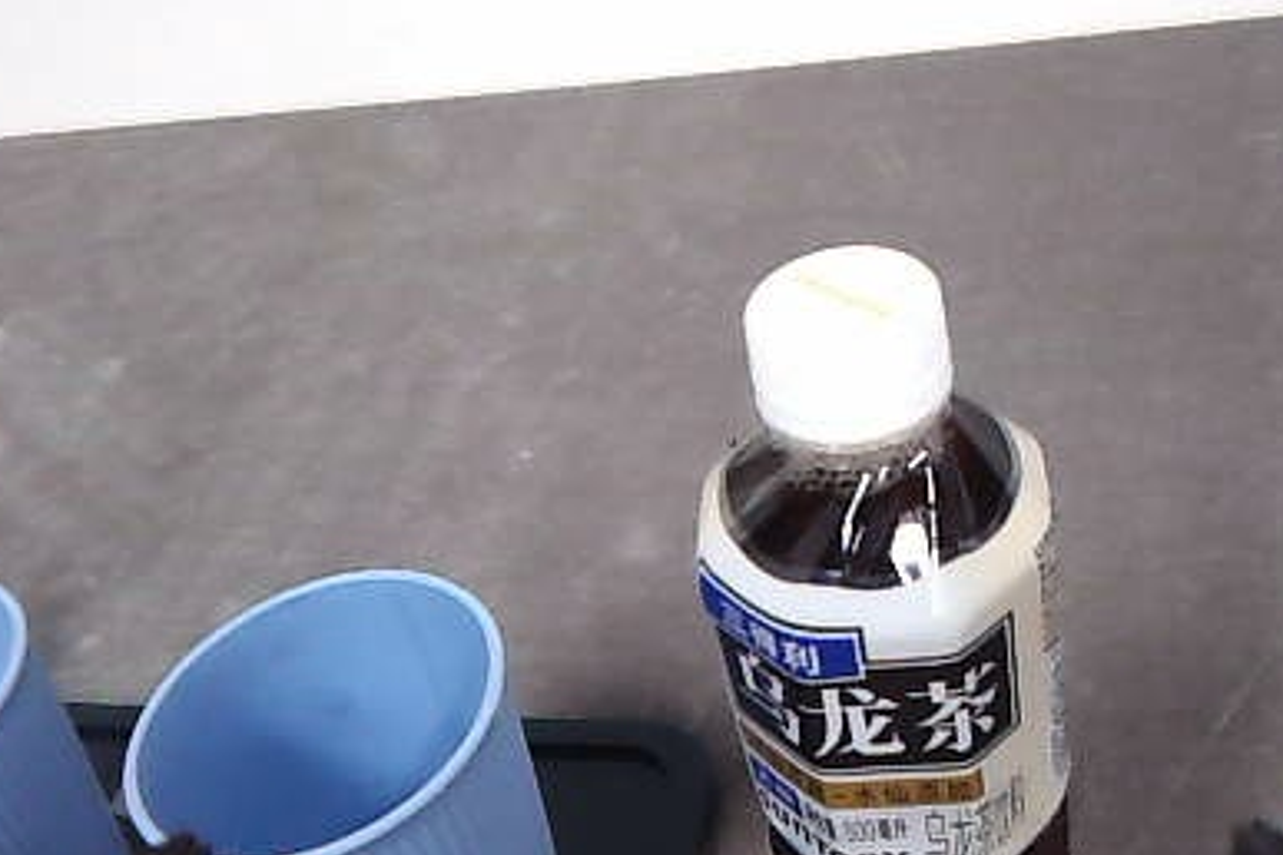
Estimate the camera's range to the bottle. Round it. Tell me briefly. Depth: 22 cm.
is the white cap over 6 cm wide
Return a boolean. false
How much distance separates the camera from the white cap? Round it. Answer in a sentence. I'd estimate 22 cm.
